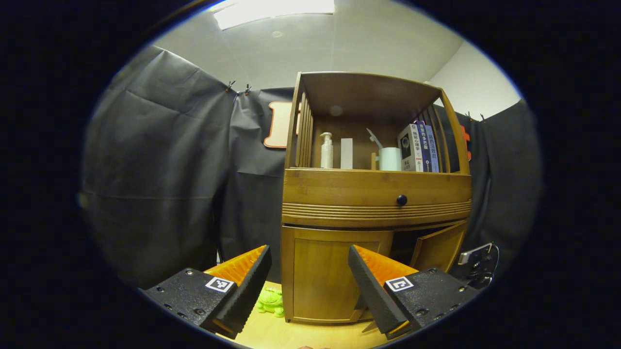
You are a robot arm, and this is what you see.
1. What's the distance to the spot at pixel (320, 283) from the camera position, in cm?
34.9 cm
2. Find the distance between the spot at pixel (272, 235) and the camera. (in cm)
73.3 cm
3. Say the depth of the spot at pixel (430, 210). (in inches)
11.5 in
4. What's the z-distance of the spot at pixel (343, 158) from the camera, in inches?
25.5 in
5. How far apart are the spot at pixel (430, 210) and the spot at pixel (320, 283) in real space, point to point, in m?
0.375 m
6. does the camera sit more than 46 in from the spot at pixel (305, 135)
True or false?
false
